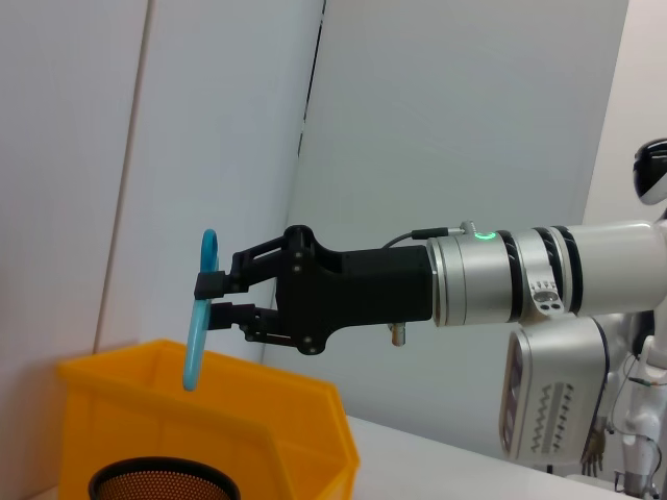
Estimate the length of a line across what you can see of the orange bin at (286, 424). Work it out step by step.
True size ≈ 23.0 cm
Opposite edges: (65, 420), (346, 420)
Apparent size = 346 - 65 = 281 px
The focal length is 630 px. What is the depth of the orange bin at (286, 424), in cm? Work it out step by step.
Distance from the camera = focal length · true size / apparent size = 630 · 23.0 / 281 = 51.6 cm
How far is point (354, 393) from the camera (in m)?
0.927
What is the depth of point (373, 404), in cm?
91.8
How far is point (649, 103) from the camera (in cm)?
252.7
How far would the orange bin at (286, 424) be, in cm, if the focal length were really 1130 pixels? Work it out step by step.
Distance from the camera = focal length · true size / apparent size = 1130 · 23.0 / 281 = 92.5 cm
